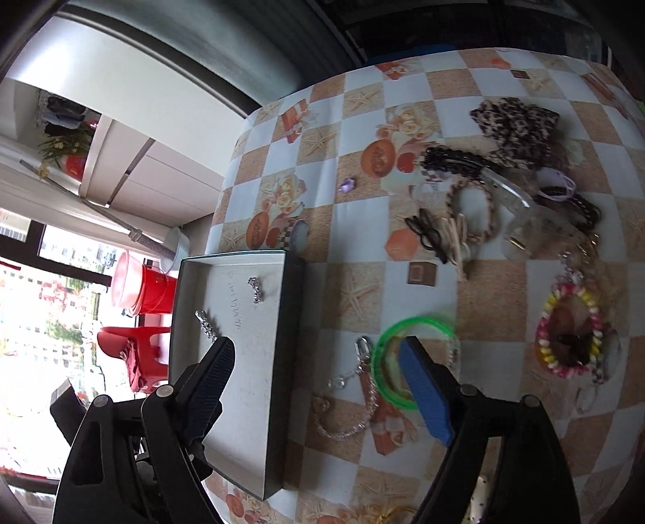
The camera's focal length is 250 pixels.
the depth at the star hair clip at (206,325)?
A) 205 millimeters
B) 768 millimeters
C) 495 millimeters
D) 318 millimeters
D

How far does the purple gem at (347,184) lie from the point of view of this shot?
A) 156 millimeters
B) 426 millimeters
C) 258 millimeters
C

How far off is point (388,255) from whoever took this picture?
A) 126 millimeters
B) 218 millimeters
B

